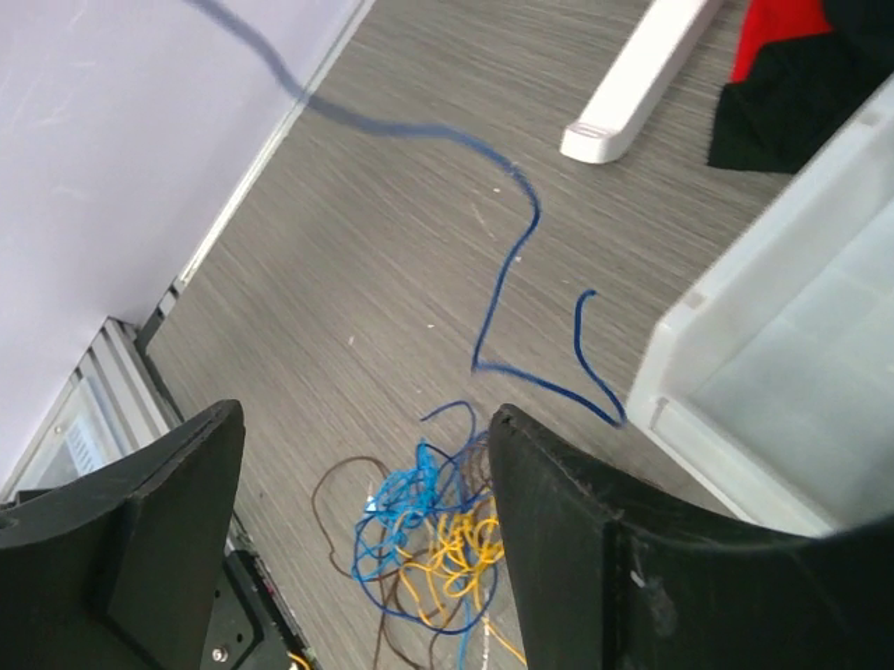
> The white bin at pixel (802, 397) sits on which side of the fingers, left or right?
Right
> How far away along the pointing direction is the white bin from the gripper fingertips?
~7.4 cm
